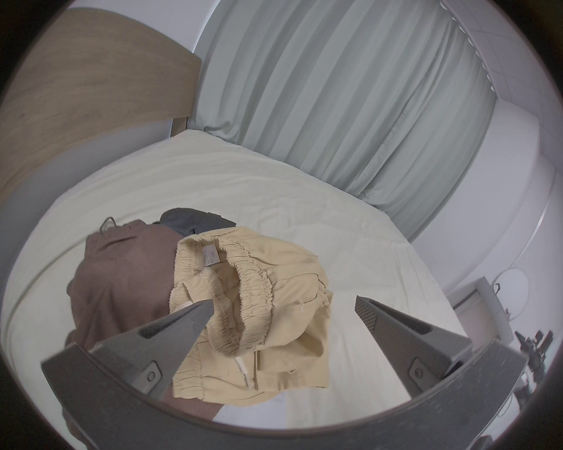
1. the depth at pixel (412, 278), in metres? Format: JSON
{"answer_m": 0.590}
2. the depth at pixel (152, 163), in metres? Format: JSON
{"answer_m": 0.389}
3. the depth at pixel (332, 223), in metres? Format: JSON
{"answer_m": 0.628}
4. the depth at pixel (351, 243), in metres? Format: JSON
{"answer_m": 0.577}
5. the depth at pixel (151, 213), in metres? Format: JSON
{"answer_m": 0.263}
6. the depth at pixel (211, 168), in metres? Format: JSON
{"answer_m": 0.531}
